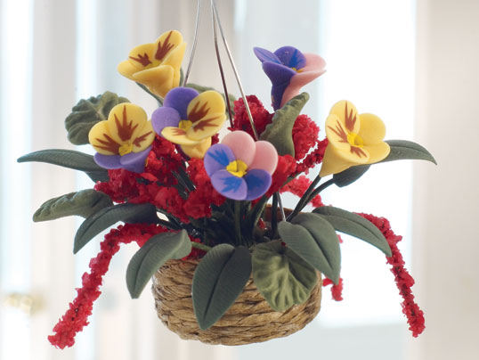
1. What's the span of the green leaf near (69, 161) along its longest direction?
That's around 0.7 inches.
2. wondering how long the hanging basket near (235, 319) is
close to 1.2 inches
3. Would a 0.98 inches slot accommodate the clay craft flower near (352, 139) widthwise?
yep
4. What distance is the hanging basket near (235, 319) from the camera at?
About 6.6 inches from the camera.
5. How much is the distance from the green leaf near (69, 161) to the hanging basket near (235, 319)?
Straight line: 1.9 inches.
